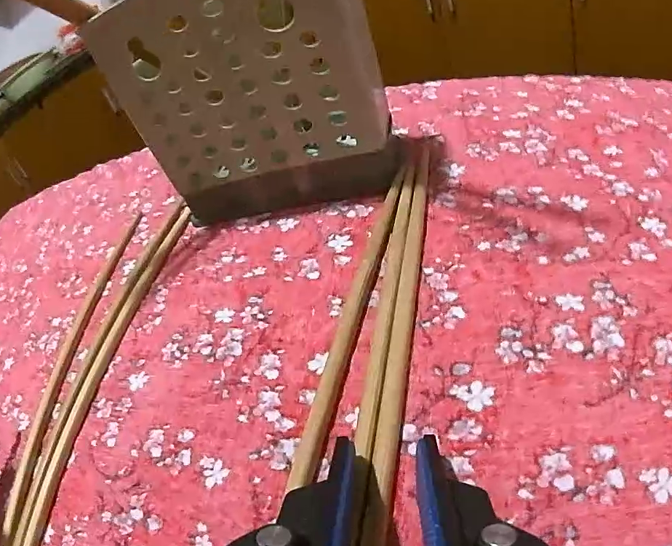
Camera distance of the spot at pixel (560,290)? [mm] 152 millimeters
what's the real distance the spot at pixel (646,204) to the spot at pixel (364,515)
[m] 0.180 meters
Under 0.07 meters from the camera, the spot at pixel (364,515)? no
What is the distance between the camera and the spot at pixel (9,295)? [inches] 12.5 inches
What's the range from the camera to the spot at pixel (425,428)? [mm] 130 millimeters
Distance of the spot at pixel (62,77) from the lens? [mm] 1353 millimeters
